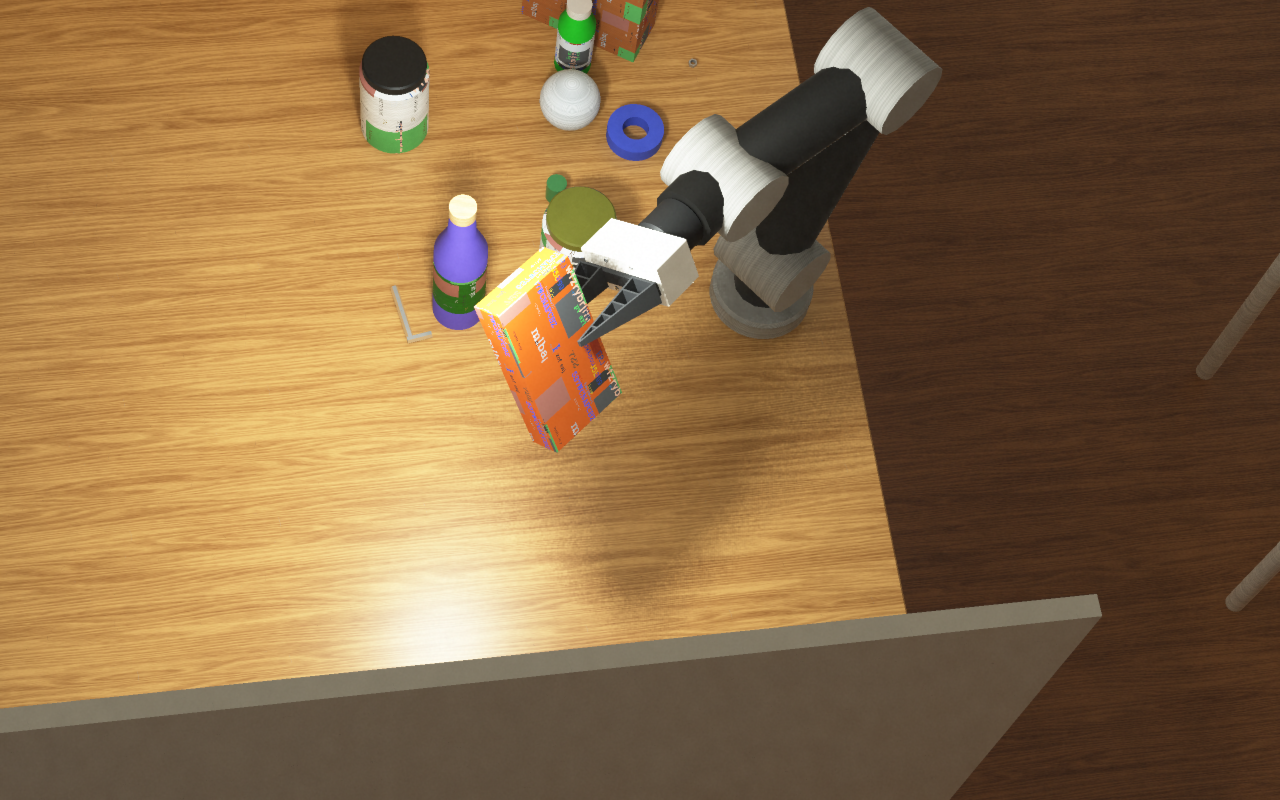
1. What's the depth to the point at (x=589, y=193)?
roughly 2.56 metres
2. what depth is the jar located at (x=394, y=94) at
roughly 2.56 metres
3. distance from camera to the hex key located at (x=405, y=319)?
roughly 2.57 metres
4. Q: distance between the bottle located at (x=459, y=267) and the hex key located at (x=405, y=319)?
roughly 0.15 metres
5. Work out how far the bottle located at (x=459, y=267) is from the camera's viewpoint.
roughly 2.45 metres
